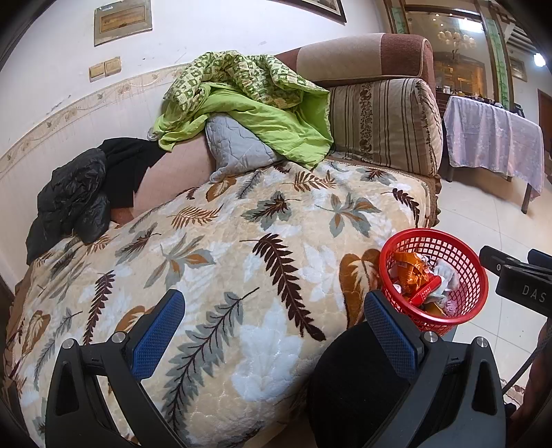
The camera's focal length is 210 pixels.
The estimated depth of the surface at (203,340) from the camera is 24 cm.
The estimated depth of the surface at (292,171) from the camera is 68 cm.
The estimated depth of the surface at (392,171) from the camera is 58 cm.
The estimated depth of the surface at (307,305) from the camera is 27 cm.
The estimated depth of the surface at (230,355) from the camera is 22 cm.
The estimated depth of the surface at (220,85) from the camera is 78 cm.
